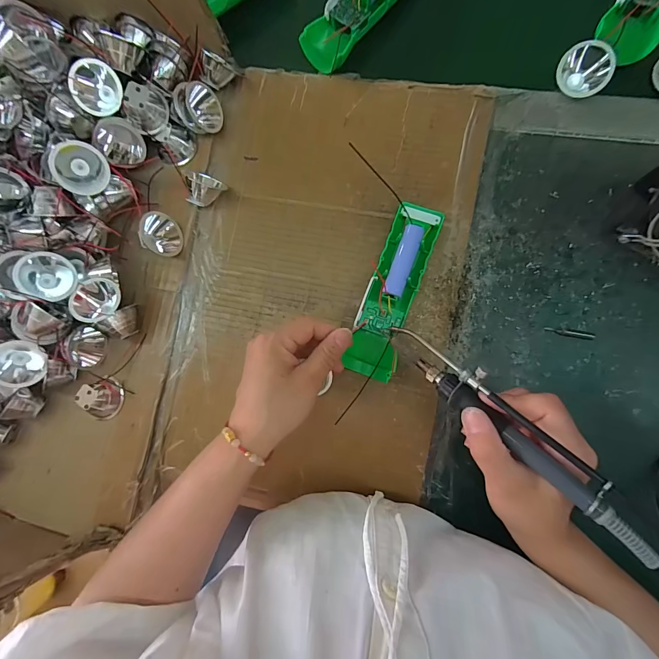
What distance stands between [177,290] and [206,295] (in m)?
0.030

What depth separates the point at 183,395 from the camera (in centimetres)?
34.8

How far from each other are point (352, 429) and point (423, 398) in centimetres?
7.2

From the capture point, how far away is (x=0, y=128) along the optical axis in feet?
0.992

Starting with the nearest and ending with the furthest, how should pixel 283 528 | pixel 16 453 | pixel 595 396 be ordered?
pixel 283 528
pixel 595 396
pixel 16 453

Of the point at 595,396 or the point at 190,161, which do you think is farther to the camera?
the point at 190,161

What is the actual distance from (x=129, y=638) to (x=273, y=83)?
471 millimetres

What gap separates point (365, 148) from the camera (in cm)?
33.4

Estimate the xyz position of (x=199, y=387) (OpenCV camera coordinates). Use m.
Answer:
(-0.130, 0.058, 0.349)

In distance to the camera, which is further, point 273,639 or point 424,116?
point 424,116

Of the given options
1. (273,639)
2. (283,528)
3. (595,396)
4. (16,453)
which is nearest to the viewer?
(273,639)

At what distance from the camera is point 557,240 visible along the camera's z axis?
0.312 meters

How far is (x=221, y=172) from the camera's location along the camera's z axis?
35.3 cm

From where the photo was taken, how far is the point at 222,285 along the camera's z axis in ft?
1.158

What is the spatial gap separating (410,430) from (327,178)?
0.254 m

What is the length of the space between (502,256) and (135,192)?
35.7cm

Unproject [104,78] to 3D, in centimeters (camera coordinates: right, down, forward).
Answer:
(-20.2, -22.5, 31.2)

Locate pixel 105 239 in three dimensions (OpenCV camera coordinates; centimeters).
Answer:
(-21.6, -8.7, 33.5)

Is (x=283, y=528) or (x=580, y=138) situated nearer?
(x=283, y=528)

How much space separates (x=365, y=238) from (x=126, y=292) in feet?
0.815

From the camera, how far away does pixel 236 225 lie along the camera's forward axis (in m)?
0.355

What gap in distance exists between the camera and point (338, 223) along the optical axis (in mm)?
339

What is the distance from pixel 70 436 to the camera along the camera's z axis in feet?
1.130
